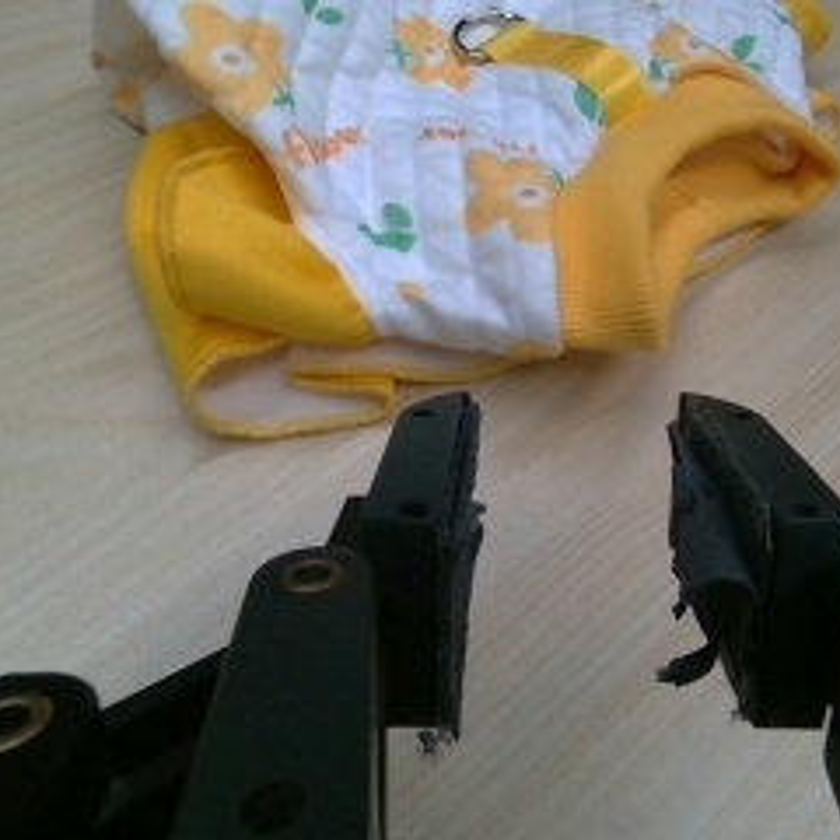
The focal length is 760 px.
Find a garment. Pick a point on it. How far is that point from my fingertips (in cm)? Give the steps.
Where the fingertips would meet: at (580, 463), depth ≈ 11.2 cm
Garment: at (421, 218), depth ≈ 16.8 cm
Forward = object depth - fingertip depth = 16.8 - 11.2 = 5.6 cm
Right of the fingertips ≈ -3.0 cm
Down from the fingertips ≈ -5.1 cm
Distance = √(forward² + right² + down²) = √(5.6² + (-3.0)² + (-5.1)²) = 8.1 cm
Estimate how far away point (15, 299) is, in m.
0.171
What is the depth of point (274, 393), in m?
0.167
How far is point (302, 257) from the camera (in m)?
0.151
